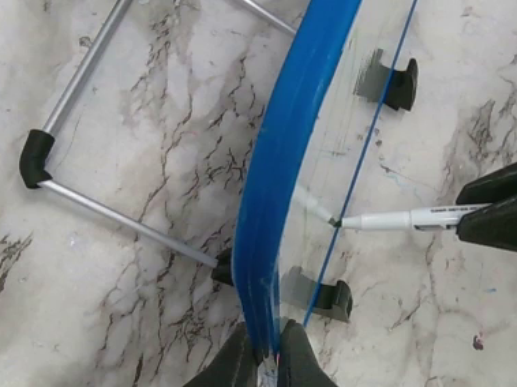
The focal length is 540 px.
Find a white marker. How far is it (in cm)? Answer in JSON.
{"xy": [424, 220], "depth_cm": 22.1}
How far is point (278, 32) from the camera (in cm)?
30.9
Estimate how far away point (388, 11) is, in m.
0.340
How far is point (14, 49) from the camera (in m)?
0.250
